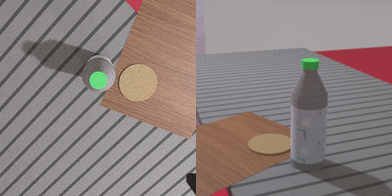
Q1. What is the distance between the camera and the bottle near 98,76, in millimetres? Leave out the unit.
A1. 399

Q2. I'd like the distance from the camera to point 132,103. Use millimetres. Leave out the unit.
A2. 615

Q3. How far is the coaster near 137,82 from where the picture was taken, in millimetres? Leave out the unit.
A3. 598

Q4. Judging from the image, how far is the coaster near 137,82 from point 92,125, in millimetres? Leave out the unit.
A4. 165

